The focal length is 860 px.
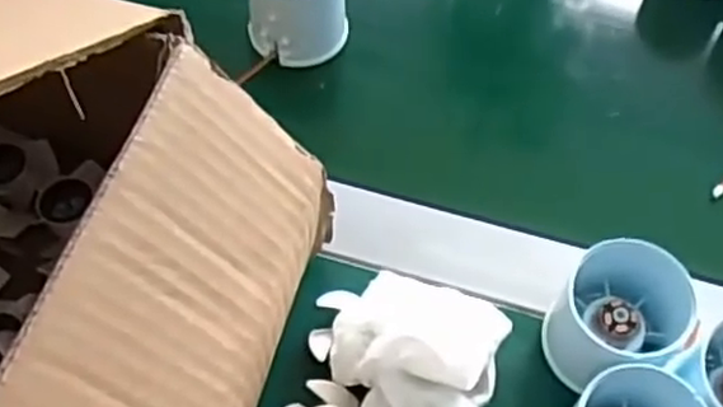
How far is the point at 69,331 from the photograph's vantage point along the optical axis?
0.856ft

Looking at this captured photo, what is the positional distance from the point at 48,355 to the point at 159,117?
0.087 m

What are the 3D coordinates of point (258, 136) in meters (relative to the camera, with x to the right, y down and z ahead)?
(-0.040, -0.026, 0.329)

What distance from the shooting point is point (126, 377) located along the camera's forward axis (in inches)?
10.78

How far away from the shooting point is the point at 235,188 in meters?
0.317

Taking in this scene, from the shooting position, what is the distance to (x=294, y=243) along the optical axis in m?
0.343

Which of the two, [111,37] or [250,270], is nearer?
[111,37]

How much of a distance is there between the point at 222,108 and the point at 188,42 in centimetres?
2.8

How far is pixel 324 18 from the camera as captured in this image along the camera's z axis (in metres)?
0.461

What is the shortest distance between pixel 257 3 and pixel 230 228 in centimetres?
18.3

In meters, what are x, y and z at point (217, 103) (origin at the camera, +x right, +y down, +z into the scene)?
(-0.053, -0.037, 0.316)

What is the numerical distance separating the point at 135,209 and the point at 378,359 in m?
0.107

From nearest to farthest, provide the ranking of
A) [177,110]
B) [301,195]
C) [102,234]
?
[102,234] → [177,110] → [301,195]

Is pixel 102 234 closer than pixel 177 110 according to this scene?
Yes

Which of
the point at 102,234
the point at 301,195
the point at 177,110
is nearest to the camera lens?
the point at 102,234

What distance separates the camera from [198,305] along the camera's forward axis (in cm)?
29.9

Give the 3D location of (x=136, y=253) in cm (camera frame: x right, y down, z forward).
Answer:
(-7.3, 1.6, 28.2)

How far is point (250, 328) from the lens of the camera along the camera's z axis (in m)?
0.317

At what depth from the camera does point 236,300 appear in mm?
312

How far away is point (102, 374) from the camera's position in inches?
10.54

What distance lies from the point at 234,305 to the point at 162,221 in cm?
4.3

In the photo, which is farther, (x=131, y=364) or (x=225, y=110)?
(x=225, y=110)

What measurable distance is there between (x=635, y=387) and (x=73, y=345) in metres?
0.224
